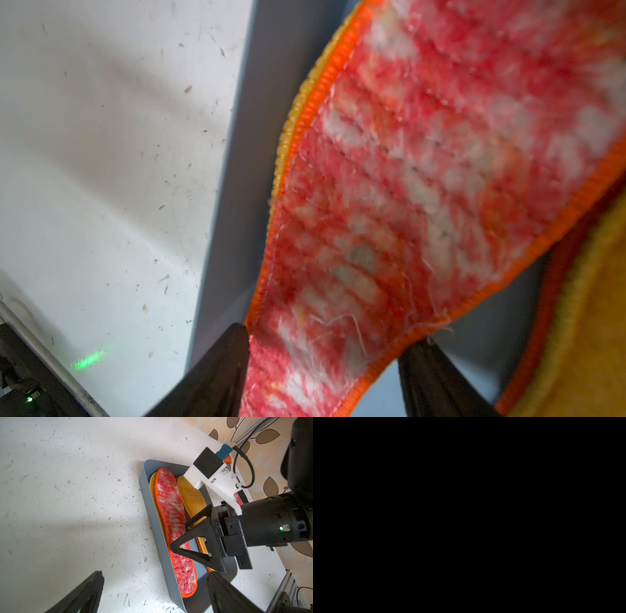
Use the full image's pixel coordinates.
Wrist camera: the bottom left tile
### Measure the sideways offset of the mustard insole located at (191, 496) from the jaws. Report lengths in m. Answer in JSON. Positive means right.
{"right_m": 0.090}

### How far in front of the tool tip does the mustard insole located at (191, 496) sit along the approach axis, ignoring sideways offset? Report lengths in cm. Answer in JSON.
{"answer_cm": 20.6}

